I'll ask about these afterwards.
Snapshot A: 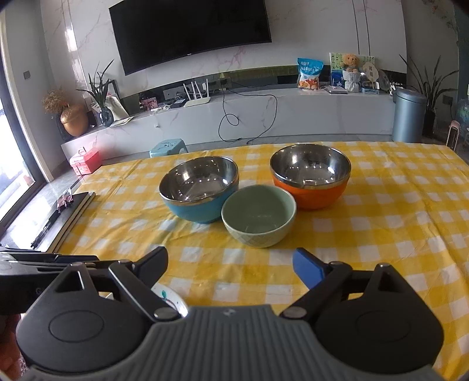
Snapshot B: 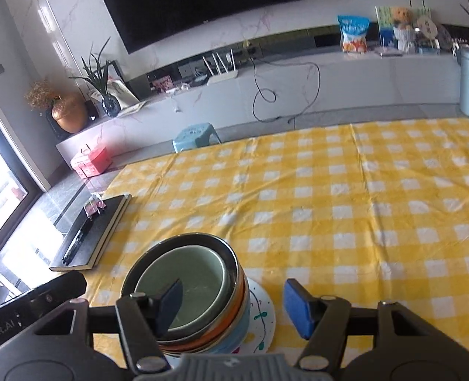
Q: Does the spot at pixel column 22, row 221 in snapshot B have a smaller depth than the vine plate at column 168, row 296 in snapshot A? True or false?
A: False
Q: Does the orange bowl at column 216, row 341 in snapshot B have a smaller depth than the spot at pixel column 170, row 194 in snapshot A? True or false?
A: True
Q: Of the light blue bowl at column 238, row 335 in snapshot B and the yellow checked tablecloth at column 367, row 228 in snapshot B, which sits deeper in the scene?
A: yellow checked tablecloth
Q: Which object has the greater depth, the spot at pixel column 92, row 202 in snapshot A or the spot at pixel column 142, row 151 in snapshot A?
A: spot at pixel column 142, row 151 in snapshot A
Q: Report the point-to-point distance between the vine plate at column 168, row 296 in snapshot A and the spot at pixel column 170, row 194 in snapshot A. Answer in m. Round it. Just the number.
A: 0.16
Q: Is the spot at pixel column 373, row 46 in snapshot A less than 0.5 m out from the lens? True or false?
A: False
